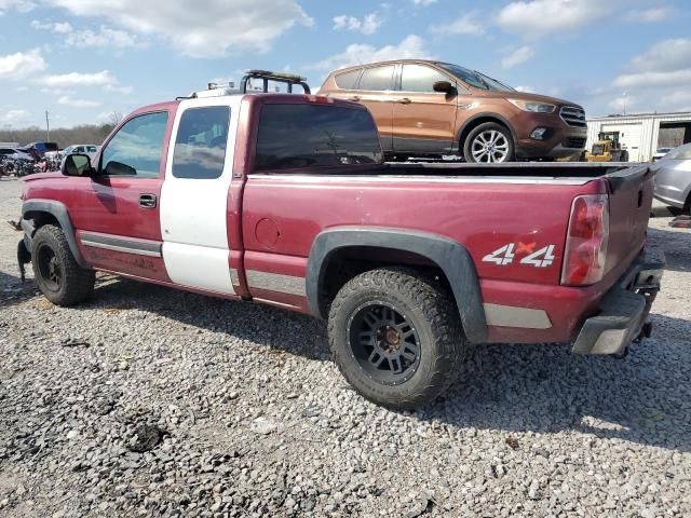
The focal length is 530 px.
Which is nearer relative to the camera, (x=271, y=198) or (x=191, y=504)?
(x=191, y=504)

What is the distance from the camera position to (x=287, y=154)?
3.69 m

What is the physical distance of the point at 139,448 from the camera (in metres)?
2.72

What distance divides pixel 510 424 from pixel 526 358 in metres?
0.81

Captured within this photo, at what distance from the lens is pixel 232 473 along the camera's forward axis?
254 cm

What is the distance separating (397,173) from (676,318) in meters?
2.72

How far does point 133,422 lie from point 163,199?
1625 mm

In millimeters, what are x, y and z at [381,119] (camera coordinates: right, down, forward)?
(545, -2108, 7984)

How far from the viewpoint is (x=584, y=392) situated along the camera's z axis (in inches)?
127

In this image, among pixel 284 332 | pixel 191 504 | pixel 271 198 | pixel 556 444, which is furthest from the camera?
pixel 284 332

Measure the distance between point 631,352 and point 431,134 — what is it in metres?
4.65

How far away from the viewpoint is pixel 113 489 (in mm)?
2416

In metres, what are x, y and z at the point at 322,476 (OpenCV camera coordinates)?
(-0.11, 1.04, 2.52)

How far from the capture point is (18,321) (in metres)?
4.65

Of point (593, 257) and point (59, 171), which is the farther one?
point (59, 171)

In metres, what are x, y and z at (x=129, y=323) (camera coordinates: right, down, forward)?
(-1.85, 0.55, 4.52)

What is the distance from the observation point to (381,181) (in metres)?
2.87

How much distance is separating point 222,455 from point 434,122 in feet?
19.8

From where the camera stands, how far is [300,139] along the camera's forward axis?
12.5ft

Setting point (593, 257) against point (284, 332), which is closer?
point (593, 257)

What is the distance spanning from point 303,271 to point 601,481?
1.88 meters

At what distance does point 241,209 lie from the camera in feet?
11.1

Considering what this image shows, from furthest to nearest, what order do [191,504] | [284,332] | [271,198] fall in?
1. [284,332]
2. [271,198]
3. [191,504]
